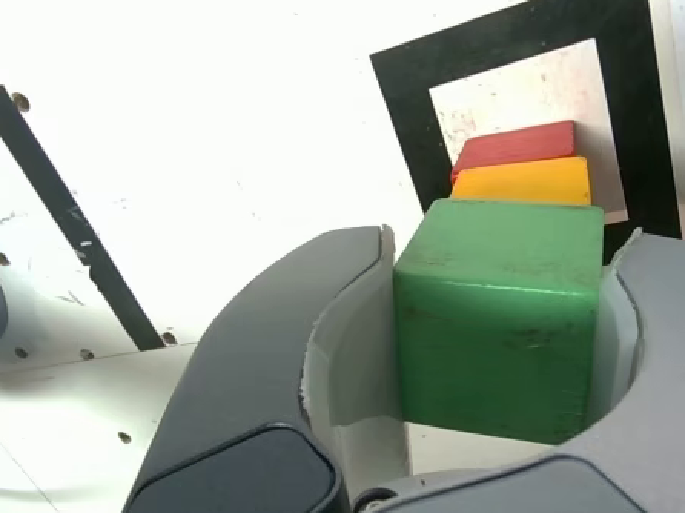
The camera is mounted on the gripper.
From where the camera sits, does the spot at pixel (232, 274) lie nearer than the spot at pixel (43, 456)?
A: Yes
B: No
-> A
What is the distance between the camera and the spot at pixel (109, 148)?
A: 16.8 inches
B: 11.5 inches
-> B
Please tell me whether the spot at pixel (332, 123) or the spot at pixel (573, 343) is farther from the camera.
A: the spot at pixel (573, 343)
B: the spot at pixel (332, 123)
-> B
Estimate depth: the spot at pixel (409, 33).
A: 8.8 inches
B: 23.9 inches
C: 14.5 inches
-> A
Compute the depth of the spot at pixel (115, 429) in camera coordinates.
A: 9.9 inches
B: 15.6 inches
-> B
So how far is the spot at pixel (43, 456) from the spot at pixel (115, 429)?
A: 3.4 inches
B: 5.7 inches
-> A
